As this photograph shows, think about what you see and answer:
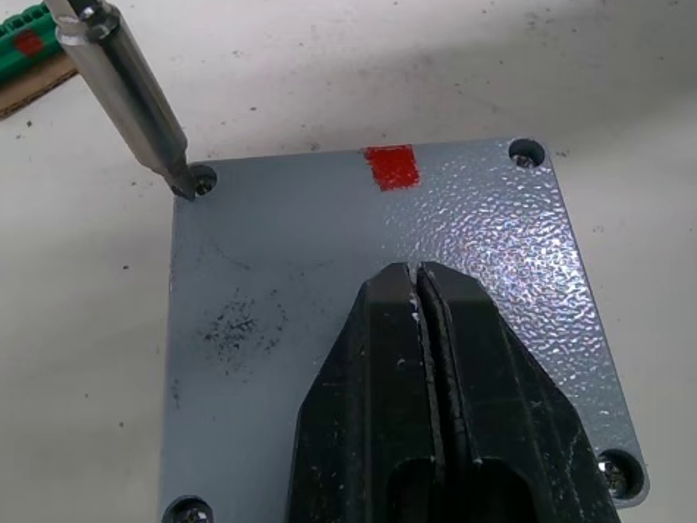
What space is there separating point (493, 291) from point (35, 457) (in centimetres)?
12.0

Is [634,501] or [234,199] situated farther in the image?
[234,199]

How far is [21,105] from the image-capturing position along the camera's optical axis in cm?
19.0

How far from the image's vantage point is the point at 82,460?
0.144 metres

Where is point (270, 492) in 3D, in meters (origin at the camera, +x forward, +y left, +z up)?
(0.088, 0.012, -0.035)

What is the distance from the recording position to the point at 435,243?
0.345 ft

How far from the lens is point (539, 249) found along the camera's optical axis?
4.16 inches

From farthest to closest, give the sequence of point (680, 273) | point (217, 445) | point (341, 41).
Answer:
point (341, 41) > point (680, 273) > point (217, 445)

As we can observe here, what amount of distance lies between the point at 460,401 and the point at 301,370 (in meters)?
0.038

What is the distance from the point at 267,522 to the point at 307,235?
0.047m

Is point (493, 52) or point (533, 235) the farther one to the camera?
point (493, 52)

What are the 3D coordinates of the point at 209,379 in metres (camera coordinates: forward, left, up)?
(0.096, 0.023, -0.019)

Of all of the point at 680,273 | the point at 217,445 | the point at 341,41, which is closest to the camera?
the point at 217,445

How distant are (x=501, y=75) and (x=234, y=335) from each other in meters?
0.150

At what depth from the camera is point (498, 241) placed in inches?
4.18

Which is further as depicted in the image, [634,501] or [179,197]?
[179,197]

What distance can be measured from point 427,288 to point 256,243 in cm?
3.4

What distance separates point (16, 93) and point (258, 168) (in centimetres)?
12.7

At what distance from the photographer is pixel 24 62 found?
0.617ft

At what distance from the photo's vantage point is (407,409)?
0.064 metres

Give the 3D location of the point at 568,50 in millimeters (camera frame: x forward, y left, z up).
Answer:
(209, -82, 78)

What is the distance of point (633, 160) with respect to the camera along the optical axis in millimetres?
186

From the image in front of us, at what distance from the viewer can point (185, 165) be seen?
0.110 m
